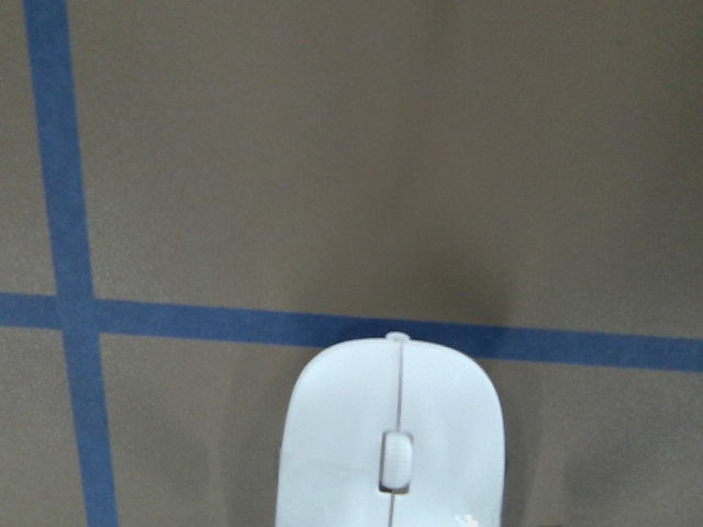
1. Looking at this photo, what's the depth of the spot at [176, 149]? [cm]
It's roughly 12.6 cm from the lens.
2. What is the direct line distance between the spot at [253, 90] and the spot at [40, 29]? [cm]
Somewhere around 5.1 cm.
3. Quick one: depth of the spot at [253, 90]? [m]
Around 0.123 m.
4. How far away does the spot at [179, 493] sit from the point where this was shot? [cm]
15.7 cm, roughly.
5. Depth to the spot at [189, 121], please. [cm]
The depth is 12.4 cm.
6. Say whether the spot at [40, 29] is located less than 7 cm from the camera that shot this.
no
